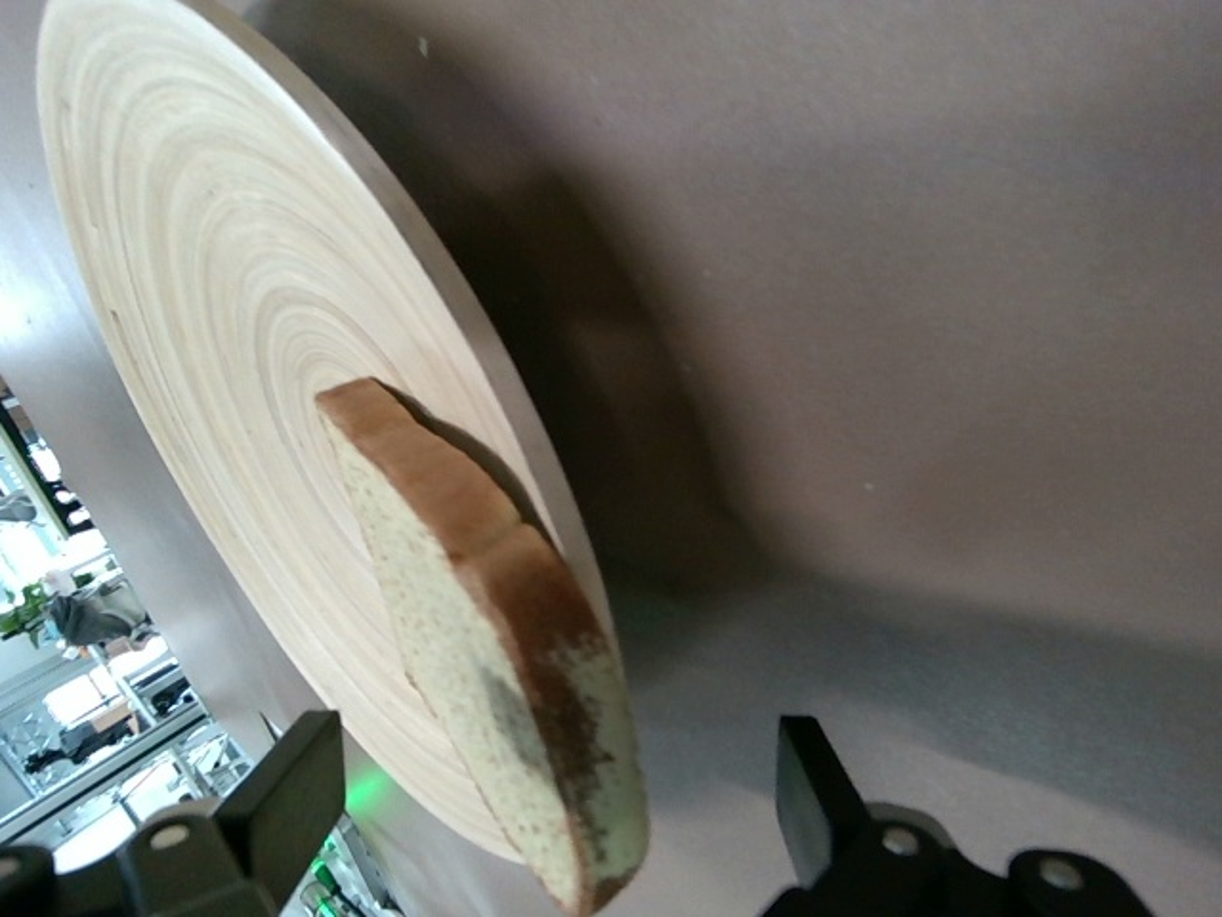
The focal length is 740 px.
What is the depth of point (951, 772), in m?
0.164
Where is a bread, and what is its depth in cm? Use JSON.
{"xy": [510, 658], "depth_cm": 14.2}
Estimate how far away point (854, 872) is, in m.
0.097
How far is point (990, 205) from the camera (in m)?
0.110
